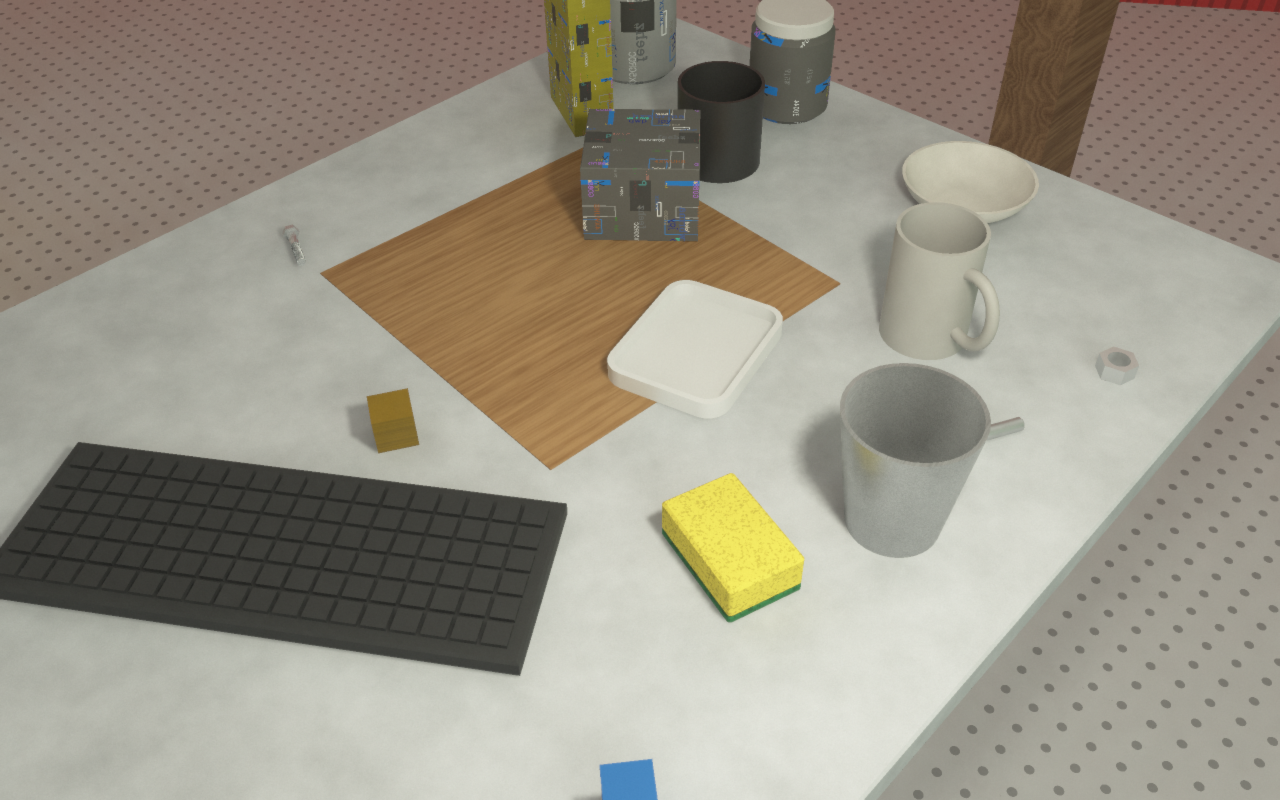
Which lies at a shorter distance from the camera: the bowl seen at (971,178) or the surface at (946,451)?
the surface at (946,451)
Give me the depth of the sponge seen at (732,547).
28.4 inches
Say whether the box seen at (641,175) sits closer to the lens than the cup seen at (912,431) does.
no
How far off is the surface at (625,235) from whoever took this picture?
39.7 inches
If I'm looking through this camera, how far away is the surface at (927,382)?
29.2 inches
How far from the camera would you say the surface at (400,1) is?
123.7 inches
